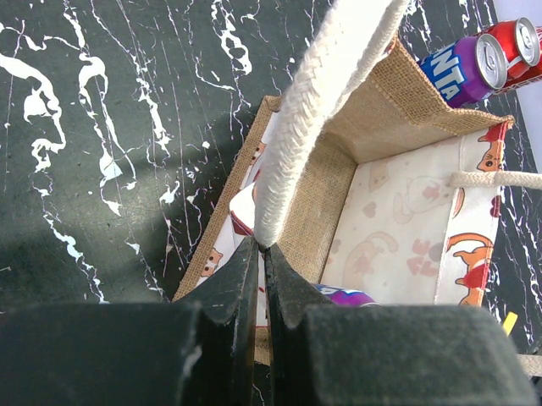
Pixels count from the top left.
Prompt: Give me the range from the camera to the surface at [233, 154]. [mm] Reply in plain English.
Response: The depth is 296mm.

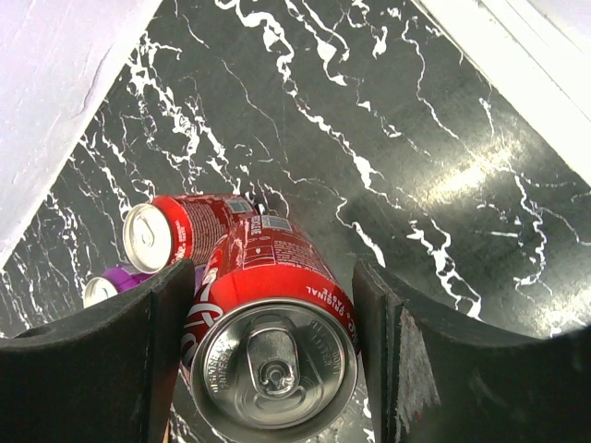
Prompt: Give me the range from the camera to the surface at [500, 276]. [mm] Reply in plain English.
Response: The depth is 266mm.

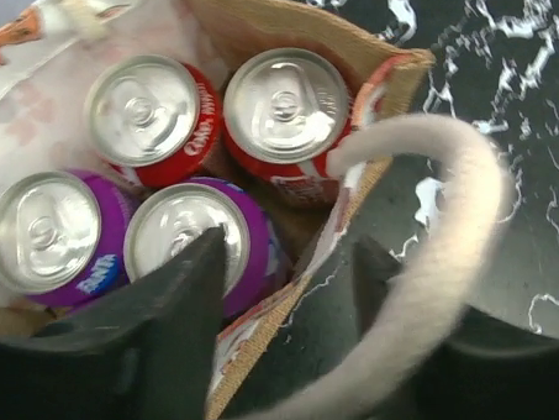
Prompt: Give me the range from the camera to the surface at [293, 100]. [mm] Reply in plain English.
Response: The depth is 212mm.

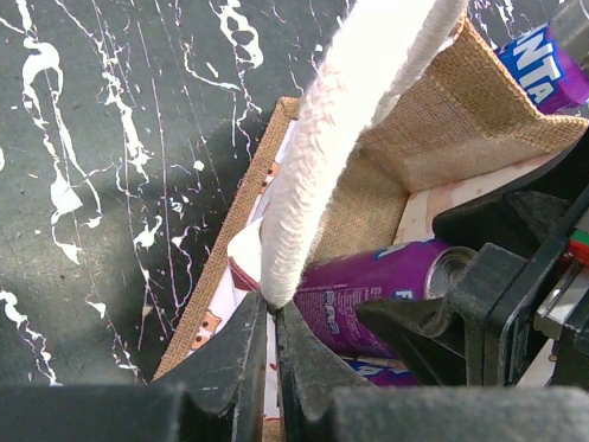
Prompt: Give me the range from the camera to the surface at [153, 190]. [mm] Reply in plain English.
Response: The depth is 269mm.

